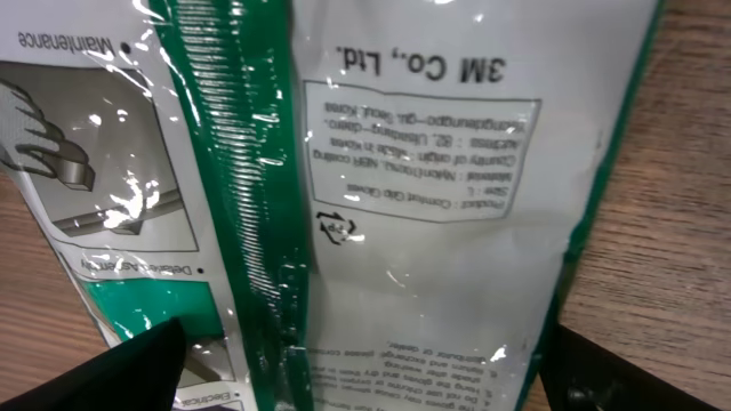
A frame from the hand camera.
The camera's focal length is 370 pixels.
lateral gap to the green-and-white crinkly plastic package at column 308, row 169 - 1.0cm to the left
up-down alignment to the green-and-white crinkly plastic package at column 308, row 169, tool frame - 4.7cm up
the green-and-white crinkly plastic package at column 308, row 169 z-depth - 7.1cm
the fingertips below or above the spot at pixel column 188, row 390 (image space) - above
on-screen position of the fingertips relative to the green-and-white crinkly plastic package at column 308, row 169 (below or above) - below
